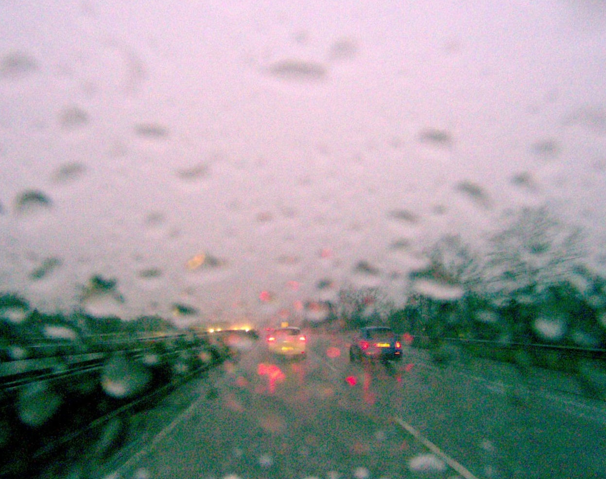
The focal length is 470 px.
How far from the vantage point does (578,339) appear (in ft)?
121

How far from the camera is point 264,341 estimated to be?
757 inches

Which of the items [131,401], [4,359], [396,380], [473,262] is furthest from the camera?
[473,262]

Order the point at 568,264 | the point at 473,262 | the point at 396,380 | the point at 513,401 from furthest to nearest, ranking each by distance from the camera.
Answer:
the point at 473,262, the point at 568,264, the point at 396,380, the point at 513,401

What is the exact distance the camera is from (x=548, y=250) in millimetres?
25081

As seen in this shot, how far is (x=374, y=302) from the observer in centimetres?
1708

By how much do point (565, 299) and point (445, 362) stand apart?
41.5 feet

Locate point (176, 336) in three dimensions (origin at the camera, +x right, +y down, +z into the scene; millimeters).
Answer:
(-4743, 3565, 17000)

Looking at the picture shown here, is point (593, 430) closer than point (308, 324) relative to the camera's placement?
Yes

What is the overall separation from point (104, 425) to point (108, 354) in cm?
338

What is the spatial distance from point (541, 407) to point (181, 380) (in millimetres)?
8656

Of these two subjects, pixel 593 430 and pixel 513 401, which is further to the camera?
pixel 513 401

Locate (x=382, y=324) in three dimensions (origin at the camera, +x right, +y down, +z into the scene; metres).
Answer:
(2.84, 3.05, 16.95)

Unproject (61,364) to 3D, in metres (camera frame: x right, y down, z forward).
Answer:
(-4.57, 2.31, 8.43)

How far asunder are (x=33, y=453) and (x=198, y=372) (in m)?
9.54

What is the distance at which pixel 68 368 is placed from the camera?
8420 mm

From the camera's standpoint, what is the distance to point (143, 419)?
729 cm

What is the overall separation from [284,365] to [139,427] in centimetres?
1266

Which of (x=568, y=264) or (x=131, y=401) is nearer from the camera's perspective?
(x=131, y=401)

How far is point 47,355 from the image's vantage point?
6954 millimetres

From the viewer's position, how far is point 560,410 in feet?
26.1

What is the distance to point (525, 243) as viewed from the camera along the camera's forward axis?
2495 cm

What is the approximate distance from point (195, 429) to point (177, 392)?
13.2ft
